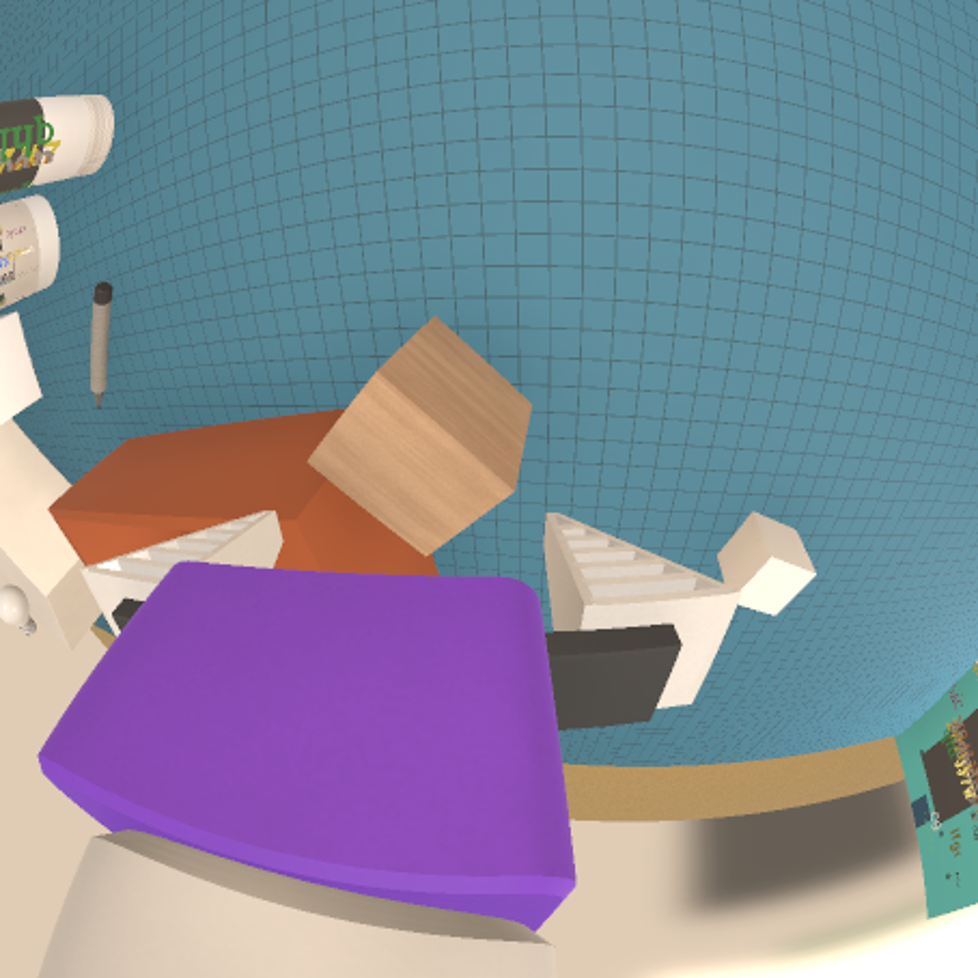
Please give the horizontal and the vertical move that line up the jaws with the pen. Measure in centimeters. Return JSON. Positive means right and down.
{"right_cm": -18.9, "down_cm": -4.8}
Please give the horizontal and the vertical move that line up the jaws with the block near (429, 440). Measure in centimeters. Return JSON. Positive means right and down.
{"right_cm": 0.5, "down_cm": -1.7}
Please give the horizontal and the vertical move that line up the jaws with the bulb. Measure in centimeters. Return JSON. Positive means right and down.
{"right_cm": -38.2, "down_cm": 14.6}
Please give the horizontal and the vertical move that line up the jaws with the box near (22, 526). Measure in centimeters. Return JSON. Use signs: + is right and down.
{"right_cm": -34.9, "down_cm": 7.9}
